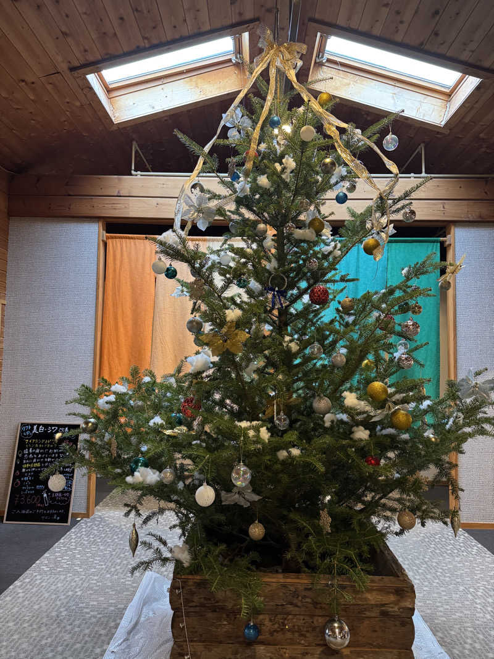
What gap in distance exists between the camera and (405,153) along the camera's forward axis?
3693mm

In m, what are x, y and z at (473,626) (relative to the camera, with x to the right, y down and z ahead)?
(0.93, 1.21, 2.02)

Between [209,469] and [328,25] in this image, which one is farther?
[328,25]

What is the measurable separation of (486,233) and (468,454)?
1.55 m

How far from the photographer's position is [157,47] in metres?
2.60

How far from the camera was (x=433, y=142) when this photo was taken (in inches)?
137

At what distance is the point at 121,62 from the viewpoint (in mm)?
2607

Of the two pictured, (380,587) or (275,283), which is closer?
(380,587)

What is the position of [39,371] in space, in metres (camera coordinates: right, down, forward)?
(-1.46, 0.30, 3.48)

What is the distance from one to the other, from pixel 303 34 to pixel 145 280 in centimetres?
188

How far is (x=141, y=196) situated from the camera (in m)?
3.52

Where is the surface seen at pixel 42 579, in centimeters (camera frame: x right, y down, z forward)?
(-99, 121, 238)

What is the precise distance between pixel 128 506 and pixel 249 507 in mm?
390

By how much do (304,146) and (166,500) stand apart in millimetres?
1149

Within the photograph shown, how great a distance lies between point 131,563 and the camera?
101 inches

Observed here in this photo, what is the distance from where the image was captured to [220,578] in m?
1.32

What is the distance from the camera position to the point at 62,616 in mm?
2049

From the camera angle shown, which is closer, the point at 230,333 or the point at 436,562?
the point at 230,333

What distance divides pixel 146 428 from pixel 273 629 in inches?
27.1

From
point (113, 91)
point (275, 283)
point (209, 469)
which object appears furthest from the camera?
point (113, 91)

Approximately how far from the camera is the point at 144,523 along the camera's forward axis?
1518mm

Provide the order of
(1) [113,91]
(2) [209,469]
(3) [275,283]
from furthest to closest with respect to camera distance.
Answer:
1. (1) [113,91]
2. (3) [275,283]
3. (2) [209,469]

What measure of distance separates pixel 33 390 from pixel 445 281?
2893 mm
